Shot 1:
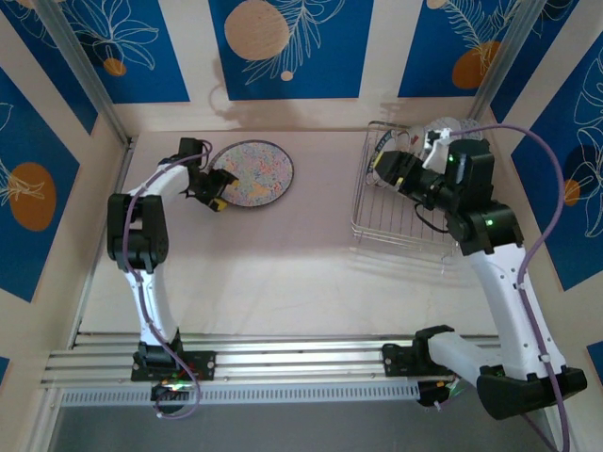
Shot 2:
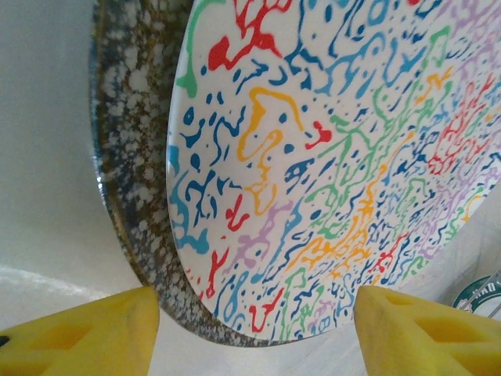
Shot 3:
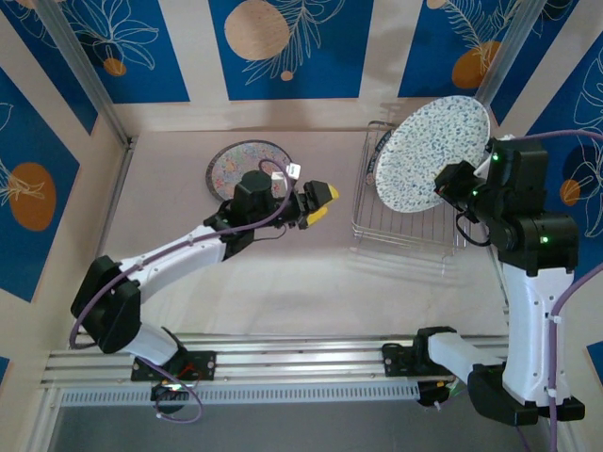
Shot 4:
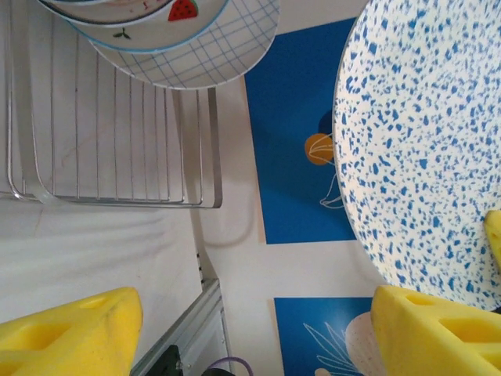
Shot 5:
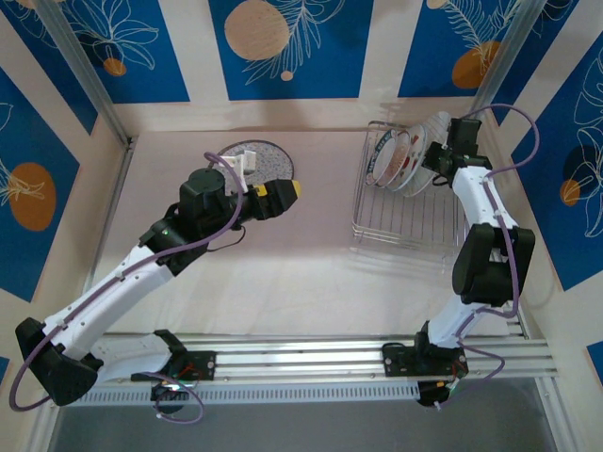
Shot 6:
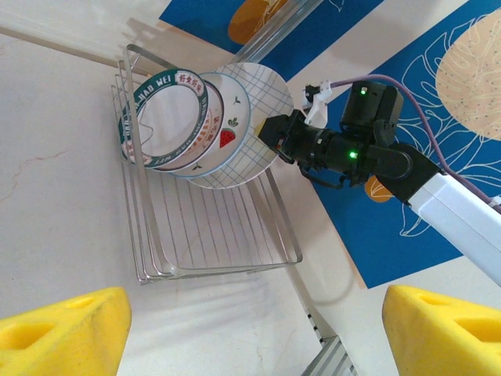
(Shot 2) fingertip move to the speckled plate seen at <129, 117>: left by 0.029 m; up by 0.056 m; forward by 0.001 m
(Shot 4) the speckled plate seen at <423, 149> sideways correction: right by 0.122 m
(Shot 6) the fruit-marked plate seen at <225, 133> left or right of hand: left
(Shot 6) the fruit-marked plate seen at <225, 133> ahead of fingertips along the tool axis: 0.439 m
